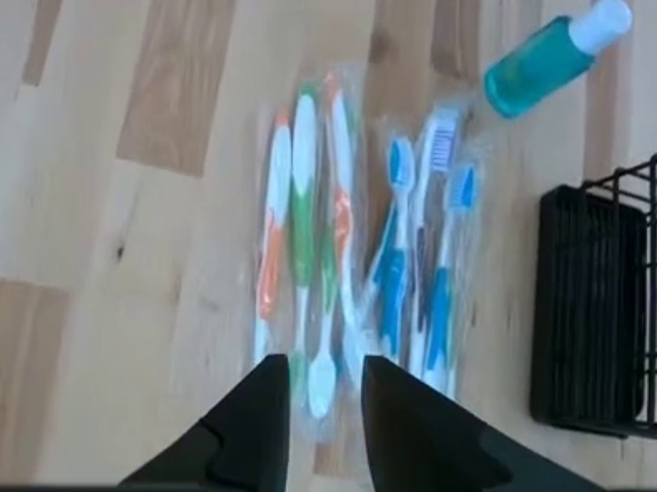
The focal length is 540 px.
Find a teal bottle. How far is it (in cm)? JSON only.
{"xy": [553, 57], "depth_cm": 31.5}
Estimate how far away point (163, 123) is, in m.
0.29
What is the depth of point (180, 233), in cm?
28.6
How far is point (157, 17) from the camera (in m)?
0.30
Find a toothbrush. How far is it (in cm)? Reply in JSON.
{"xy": [305, 140], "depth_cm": 31.1}
